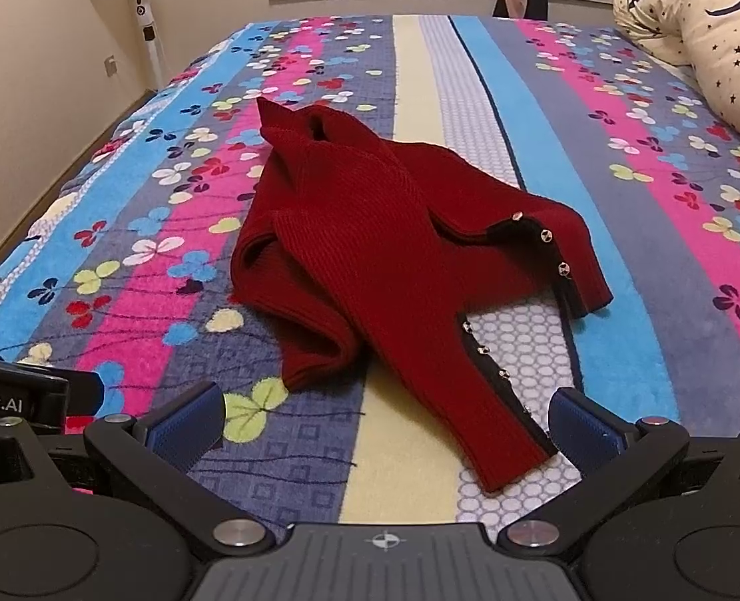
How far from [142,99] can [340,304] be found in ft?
7.836

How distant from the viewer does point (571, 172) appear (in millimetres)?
755

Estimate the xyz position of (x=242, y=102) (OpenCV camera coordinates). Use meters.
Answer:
(-0.289, -0.438, 1.029)

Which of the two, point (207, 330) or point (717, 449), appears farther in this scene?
point (207, 330)

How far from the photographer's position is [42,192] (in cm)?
161.5

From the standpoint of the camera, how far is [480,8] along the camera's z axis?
1.962 metres

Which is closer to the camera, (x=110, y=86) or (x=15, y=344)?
(x=15, y=344)

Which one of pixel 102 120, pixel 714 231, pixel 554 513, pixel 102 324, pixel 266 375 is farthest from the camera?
pixel 102 120

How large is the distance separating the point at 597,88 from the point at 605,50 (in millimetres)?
419

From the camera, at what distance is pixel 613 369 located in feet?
1.524

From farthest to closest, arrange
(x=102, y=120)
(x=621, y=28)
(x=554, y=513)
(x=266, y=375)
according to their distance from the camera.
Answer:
1. (x=102, y=120)
2. (x=621, y=28)
3. (x=266, y=375)
4. (x=554, y=513)

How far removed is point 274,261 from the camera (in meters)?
0.554

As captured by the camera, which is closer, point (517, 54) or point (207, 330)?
point (207, 330)

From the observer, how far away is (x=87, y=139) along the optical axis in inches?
73.55

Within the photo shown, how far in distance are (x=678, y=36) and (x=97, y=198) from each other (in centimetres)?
164.8

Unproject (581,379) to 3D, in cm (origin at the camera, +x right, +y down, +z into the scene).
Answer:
(20.7, 8.0, 45.8)

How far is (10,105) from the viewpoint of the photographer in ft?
4.429

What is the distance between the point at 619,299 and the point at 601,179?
0.301 metres

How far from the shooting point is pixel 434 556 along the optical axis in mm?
56

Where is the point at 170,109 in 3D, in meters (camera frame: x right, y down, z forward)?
(-0.461, -0.431, 1.021)

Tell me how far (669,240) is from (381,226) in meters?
0.427

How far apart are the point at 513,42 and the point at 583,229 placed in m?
1.092

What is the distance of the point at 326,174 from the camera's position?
25.58 inches
